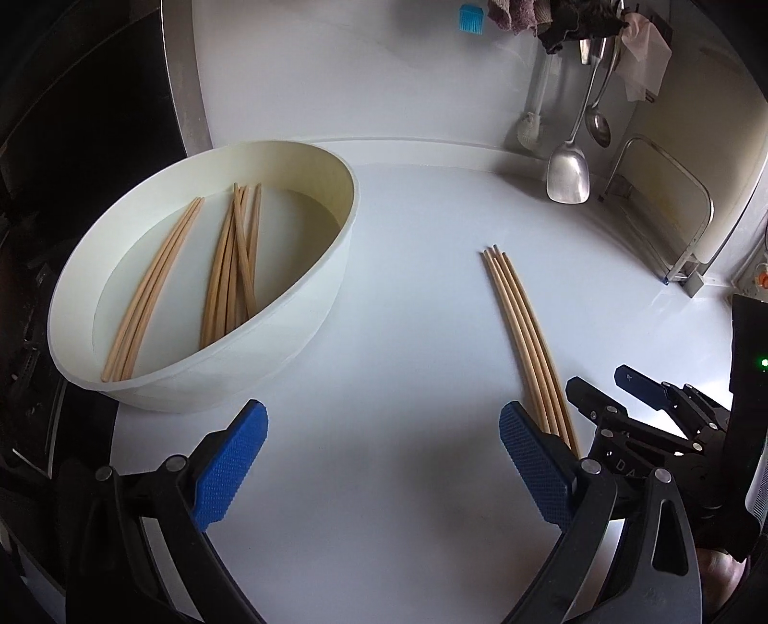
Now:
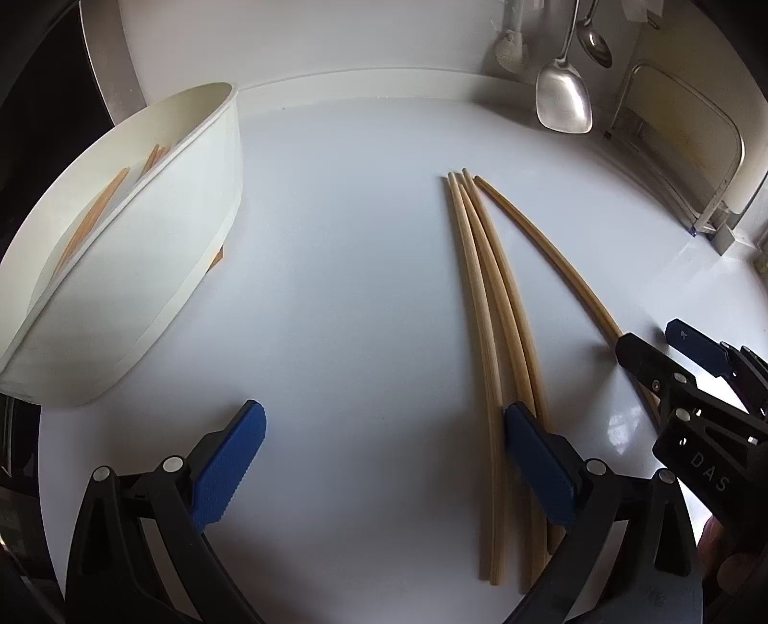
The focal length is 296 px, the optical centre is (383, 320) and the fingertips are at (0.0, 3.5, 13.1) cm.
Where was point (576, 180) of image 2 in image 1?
[573, 249]
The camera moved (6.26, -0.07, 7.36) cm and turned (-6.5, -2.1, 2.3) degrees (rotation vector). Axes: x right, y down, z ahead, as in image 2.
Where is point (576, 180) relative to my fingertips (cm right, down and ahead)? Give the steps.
Same point in image 1: (573, 249)
Lens distortion: too large to triangulate
Depth by eye ≈ 20.7 cm
Right of the camera ≈ 17.8 cm
Down from the camera ≈ -12.9 cm
From the fingertips = (right, down, depth) − fingertips = (17.8, -12.9, 20.7) − (0.0, 3.5, 13.1) = (17.8, -16.4, 7.6) cm
Would the fingertips close on that exact spot? no
